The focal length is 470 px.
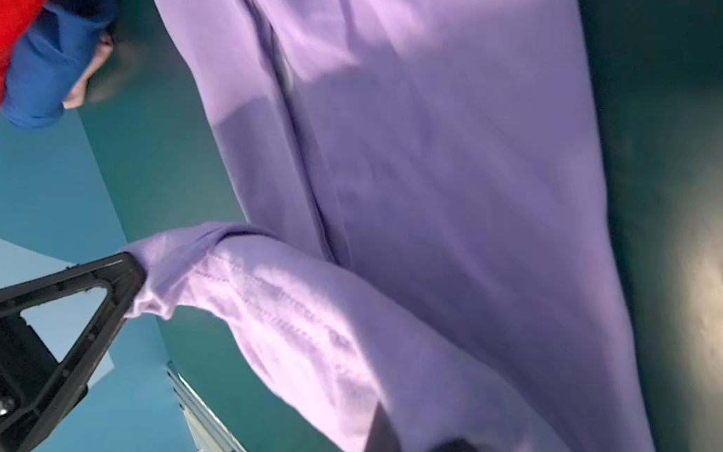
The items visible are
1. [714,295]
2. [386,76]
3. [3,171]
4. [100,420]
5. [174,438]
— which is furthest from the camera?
[174,438]

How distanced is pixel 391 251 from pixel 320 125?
5.3 centimetres

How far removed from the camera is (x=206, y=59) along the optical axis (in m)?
0.212

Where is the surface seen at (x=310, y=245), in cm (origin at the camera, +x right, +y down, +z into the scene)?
(-2.2, 0.6, 21.6)

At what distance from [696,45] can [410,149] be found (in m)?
0.084

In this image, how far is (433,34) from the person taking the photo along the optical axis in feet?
0.411

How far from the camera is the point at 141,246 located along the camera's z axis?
0.218 m

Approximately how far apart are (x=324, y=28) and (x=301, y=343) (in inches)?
3.73

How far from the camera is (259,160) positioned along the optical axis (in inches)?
8.64

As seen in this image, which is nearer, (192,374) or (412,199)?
(412,199)

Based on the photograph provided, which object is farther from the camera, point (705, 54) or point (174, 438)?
point (174, 438)

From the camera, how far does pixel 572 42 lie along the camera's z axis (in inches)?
4.09

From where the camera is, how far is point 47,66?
356mm

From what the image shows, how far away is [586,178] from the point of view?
116 millimetres

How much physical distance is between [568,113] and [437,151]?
0.140 feet

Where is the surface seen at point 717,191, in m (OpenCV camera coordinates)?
(0.080, -0.007, 0.099)

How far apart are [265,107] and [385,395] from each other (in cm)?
14.0

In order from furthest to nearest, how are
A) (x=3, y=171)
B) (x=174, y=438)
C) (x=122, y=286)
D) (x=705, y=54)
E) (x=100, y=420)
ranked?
1. (x=174, y=438)
2. (x=100, y=420)
3. (x=3, y=171)
4. (x=122, y=286)
5. (x=705, y=54)

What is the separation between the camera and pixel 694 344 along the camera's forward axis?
119 mm

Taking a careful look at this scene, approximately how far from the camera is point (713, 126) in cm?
9.4

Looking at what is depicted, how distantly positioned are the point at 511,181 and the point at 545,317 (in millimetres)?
42

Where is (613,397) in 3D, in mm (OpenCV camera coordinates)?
(74, 45, 139)
